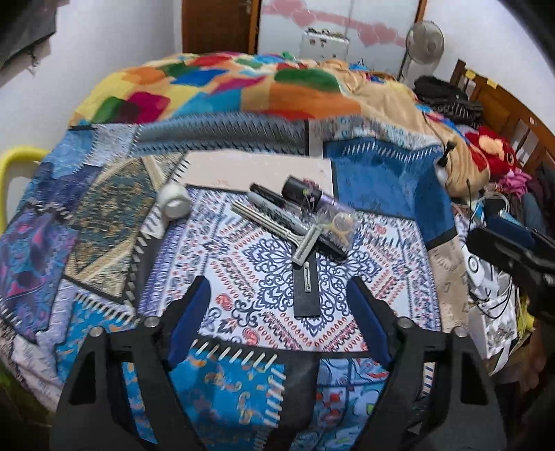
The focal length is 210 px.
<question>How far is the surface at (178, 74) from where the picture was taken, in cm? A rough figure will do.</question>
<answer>The camera is 48cm from the surface at (178, 74).</answer>
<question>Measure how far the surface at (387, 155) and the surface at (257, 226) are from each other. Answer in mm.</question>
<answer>Roughly 295mm in a straight line.</answer>
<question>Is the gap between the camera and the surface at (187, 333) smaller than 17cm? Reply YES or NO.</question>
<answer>YES.</answer>
